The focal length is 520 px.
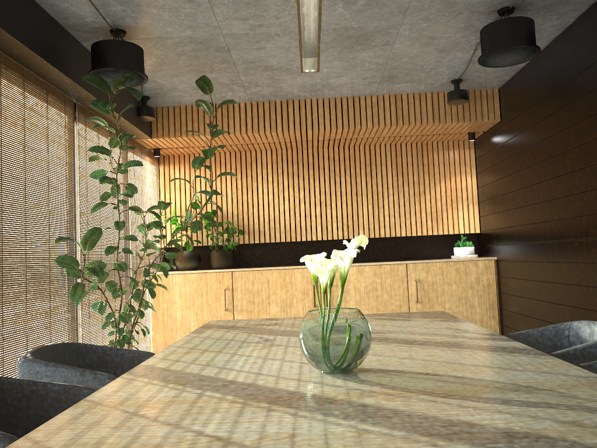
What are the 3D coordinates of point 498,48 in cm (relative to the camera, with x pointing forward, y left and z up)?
(437, -169, 148)

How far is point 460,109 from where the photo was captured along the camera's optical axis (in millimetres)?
6825

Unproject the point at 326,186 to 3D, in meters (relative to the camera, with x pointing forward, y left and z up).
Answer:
(7.95, -0.43, 0.57)

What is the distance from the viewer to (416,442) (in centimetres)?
126

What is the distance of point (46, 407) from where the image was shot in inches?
92.9

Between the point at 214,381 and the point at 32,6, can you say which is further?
the point at 32,6

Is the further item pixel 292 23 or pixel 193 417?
pixel 292 23

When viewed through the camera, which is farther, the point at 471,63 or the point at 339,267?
the point at 471,63

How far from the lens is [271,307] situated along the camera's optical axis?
23.8ft

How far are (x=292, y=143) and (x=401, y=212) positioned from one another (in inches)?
77.6

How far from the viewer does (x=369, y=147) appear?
8171 millimetres

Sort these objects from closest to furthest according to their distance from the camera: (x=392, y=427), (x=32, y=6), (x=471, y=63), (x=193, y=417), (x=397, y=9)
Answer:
(x=392, y=427) → (x=193, y=417) → (x=32, y=6) → (x=397, y=9) → (x=471, y=63)

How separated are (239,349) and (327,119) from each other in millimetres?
4710

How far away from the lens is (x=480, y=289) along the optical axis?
23.6ft

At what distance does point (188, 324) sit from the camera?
727cm

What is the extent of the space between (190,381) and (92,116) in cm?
409

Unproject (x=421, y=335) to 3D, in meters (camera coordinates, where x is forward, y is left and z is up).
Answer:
(2.88, -0.69, -0.62)

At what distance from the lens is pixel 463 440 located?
4.13ft

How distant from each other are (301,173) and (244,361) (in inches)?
228

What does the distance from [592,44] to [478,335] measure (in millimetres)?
3258

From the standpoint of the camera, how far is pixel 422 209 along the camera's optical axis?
25.9ft

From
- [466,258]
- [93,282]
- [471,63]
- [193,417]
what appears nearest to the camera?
[193,417]

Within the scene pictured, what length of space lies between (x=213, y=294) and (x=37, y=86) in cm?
370
